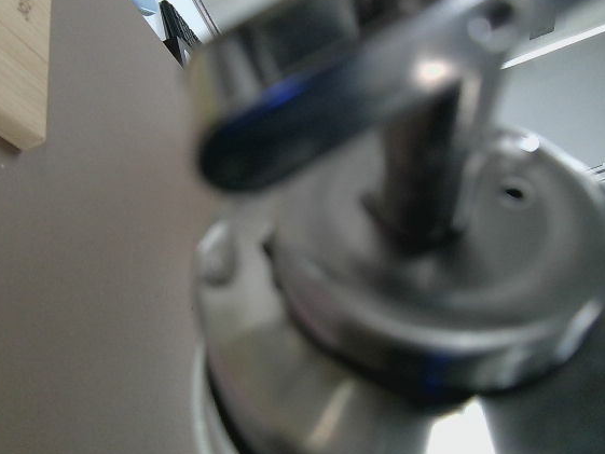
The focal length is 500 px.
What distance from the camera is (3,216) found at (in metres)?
0.273

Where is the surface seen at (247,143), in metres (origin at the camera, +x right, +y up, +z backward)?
(-0.009, 0.013, -0.077)

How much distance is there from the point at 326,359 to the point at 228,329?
2.6 cm

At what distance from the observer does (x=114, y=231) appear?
37.2cm

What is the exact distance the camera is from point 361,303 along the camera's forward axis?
0.396 ft

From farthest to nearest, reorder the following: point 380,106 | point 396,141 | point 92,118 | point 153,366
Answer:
1. point 92,118
2. point 153,366
3. point 396,141
4. point 380,106

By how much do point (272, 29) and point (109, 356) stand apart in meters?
0.291

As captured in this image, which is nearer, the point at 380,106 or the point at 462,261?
the point at 380,106

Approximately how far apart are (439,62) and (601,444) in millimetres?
94

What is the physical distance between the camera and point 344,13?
0.080 meters

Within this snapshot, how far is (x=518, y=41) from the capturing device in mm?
83

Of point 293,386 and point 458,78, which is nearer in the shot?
point 458,78

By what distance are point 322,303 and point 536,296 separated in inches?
2.08

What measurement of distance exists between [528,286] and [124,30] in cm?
50.2

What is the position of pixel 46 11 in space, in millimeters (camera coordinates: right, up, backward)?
(-177, 150, -346)

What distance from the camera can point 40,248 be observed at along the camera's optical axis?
292 millimetres

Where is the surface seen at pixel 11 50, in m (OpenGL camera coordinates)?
(-0.173, 0.105, -0.297)

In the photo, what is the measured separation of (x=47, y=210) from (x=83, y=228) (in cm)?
3.2

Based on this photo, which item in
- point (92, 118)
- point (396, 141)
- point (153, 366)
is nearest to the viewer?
point (396, 141)

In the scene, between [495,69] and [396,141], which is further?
[396,141]

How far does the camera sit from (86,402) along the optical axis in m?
0.287

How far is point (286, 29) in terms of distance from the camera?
0.261ft

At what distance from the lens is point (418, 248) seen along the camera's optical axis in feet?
0.427
